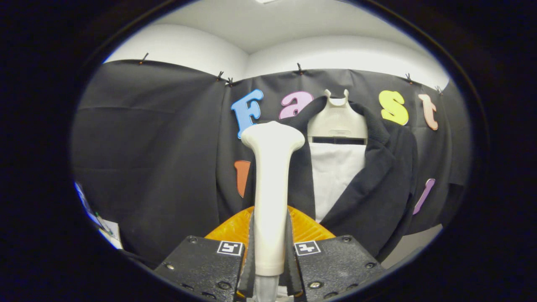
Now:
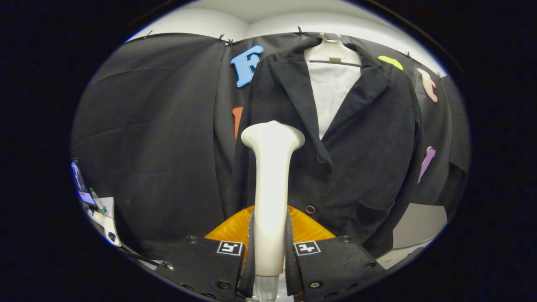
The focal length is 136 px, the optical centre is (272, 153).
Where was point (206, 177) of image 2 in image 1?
[209, 221]
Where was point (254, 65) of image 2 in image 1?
[254, 115]
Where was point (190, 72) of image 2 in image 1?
[192, 120]
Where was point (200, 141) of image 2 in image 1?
[204, 189]
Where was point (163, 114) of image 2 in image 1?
[168, 161]
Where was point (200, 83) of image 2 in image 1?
[202, 132]
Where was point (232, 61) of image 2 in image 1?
[232, 107]
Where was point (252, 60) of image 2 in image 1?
[252, 108]
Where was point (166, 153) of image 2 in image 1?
[172, 198]
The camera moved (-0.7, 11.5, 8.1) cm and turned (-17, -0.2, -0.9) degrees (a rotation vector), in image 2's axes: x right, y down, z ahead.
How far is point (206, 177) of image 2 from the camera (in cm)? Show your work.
In image 1: (209, 221)
Lens distortion: too large to triangulate
Depth by eye ≈ 83.1 cm
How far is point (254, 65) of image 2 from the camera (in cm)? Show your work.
In image 1: (254, 115)
Lens distortion: too large to triangulate
Depth by eye ≈ 71.4 cm
